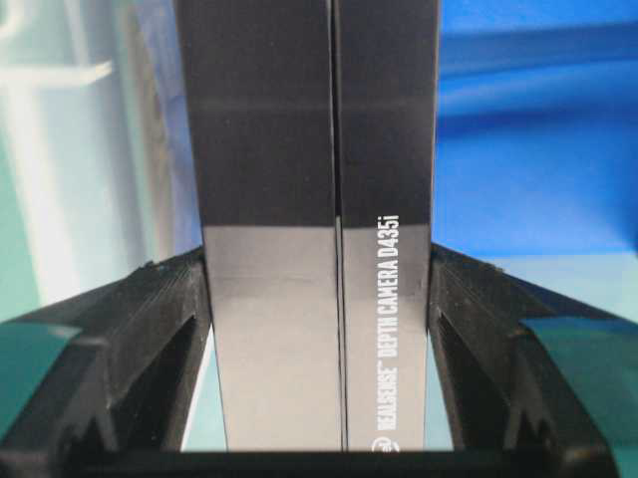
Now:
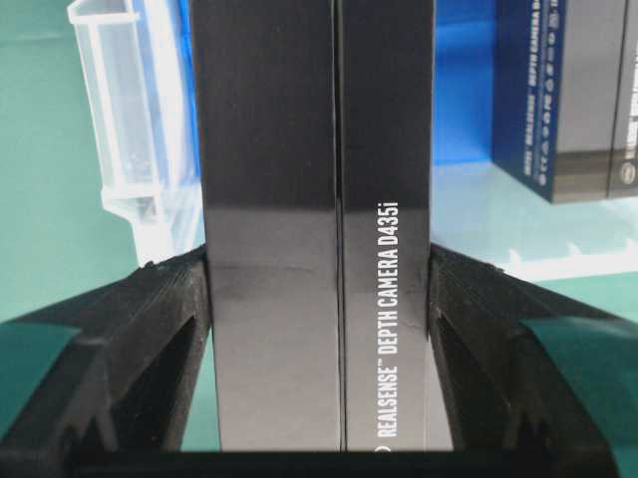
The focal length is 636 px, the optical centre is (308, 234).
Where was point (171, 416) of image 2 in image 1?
on the gripper
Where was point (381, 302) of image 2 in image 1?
moved
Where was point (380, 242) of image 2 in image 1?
moved
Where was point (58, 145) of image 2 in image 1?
hidden
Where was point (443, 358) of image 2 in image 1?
on the gripper
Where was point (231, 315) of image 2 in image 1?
moved
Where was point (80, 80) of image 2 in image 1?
hidden
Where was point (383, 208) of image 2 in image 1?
moved
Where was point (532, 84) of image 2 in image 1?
out of view
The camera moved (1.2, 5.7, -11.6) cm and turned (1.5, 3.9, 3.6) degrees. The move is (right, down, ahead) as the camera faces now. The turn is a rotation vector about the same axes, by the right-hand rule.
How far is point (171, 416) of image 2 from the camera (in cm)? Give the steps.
In image 1: it moves with the camera, so can't triangulate
Depth ≈ 13.2 cm
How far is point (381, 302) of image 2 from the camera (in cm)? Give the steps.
In image 1: it moved, so can't triangulate
Depth ≈ 15.4 cm
